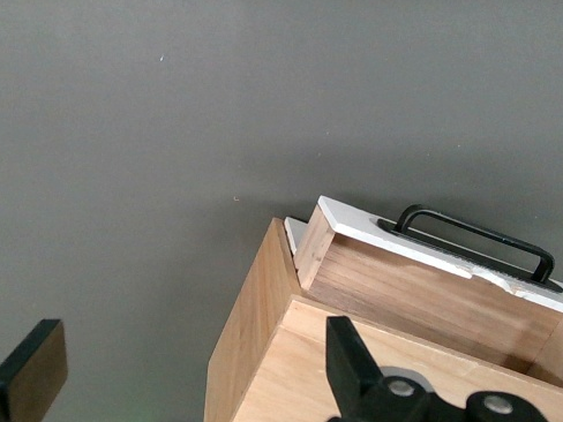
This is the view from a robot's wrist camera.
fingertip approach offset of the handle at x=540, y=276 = 283 millimetres.
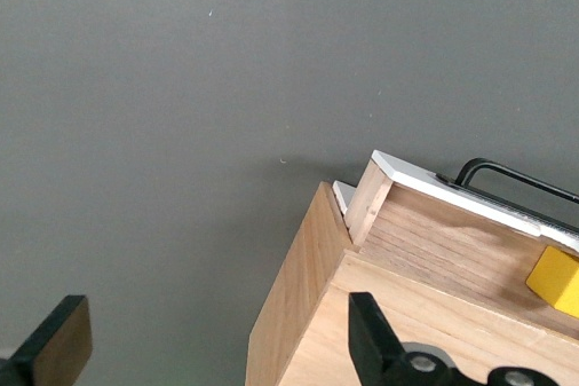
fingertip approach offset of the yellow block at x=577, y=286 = 237 millimetres.
